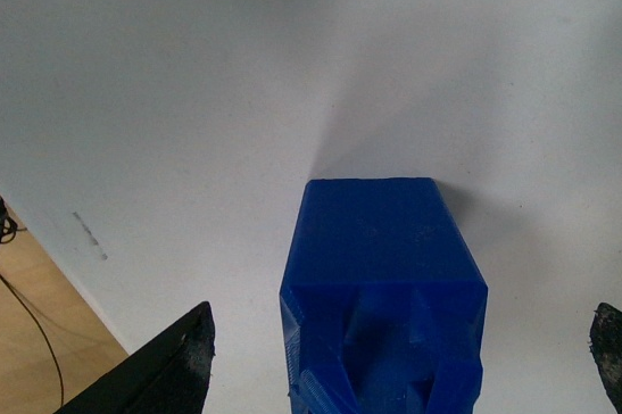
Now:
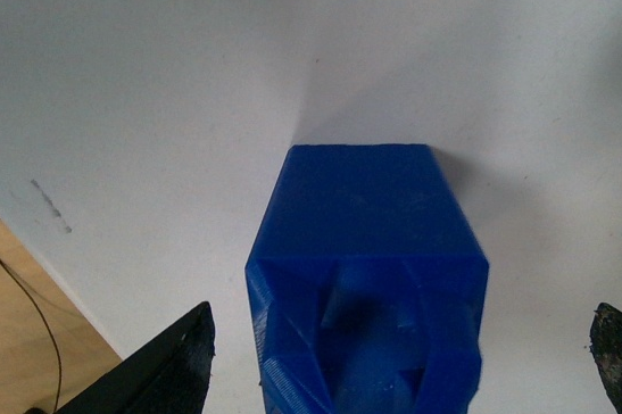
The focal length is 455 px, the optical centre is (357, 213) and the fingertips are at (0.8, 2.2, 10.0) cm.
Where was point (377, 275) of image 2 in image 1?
[391, 298]
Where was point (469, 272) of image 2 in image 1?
[470, 295]
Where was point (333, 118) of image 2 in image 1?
[347, 155]
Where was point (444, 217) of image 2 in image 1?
[447, 246]
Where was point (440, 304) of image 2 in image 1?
[445, 322]
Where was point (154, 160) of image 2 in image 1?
[184, 194]
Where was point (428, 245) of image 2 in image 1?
[434, 272]
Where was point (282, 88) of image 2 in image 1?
[302, 129]
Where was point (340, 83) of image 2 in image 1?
[353, 124]
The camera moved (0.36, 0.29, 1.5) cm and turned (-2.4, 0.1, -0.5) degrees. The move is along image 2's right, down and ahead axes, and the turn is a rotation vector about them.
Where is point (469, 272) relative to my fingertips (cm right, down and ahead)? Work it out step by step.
In image 1: (470, 295)
Lens distortion: small
Without the rotation = (470, 295) rotated by (2.4, -0.1, 0.5) degrees = (468, 276)
Parallax in y = 276 - 272 = 4 px, too small to triangulate
Depth by eye ~ 8.5 cm
Right of the camera = (x - centre x) * depth / focal length = (469 - 357) * 8.5 / 455 = 2.1 cm
Down from the camera = (y - centre y) * depth / focal length = (272 - 213) * 8.5 / 455 = 1.1 cm
From the fingertips = (right, down, depth) - fingertips = (2.1, 1.1, 8.5) - (0.8, 2.2, 10.0) = (1.3, -1.1, -1.5) cm
Between the fingers? maybe
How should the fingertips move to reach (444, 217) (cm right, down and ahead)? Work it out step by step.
In image 1: (447, 246)
Lens distortion: small
Without the rotation = (447, 246) rotated by (2.4, -0.1, 0.5) degrees = (446, 228)
Parallax in y = 228 - 217 = 11 px
Pixels from centre = 228 - 213 = 15 px
Depth = (focal length * move down - pixels from centre * move ahead) / parallax = (455 * 0.29 - 15 * 1.5) / 11 = (131.95 - 22.5) / 11 = 109.45 / 11 = 10.0 cm
Right of the camera = (x - centre x) * depth / focal length = (444 - 357) * 10.0 / 455 = 1.9 cm
Down from the camera = (y - centre y) * depth / focal length = (217 - 213) * 10.0 / 455 = 0.1 cm
From the fingertips = (right, down, depth) - fingertips = (1.9, 0.1, 10.0) - (0.8, 2.2, 10.0) = (1.1, -2.1, 0.0) cm
Between the fingers? no
